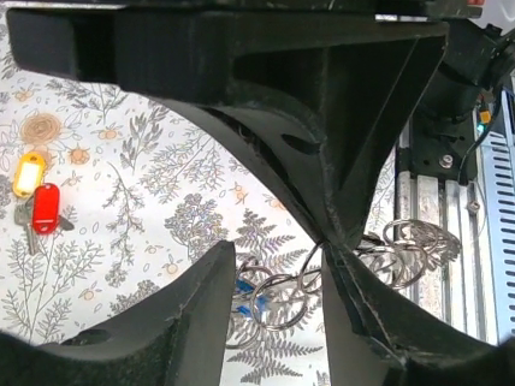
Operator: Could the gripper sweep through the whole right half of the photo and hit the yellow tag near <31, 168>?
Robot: no
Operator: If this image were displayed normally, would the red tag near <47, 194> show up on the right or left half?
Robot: left
